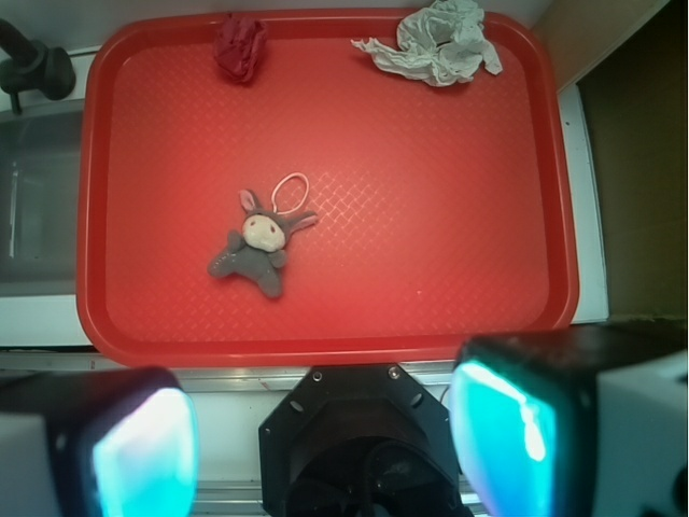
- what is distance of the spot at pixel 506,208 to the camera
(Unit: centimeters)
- 29.7 cm
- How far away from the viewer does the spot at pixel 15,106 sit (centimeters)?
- 30.7 cm
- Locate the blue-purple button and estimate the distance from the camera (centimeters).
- not in view
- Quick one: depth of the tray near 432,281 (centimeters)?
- 28.9 cm
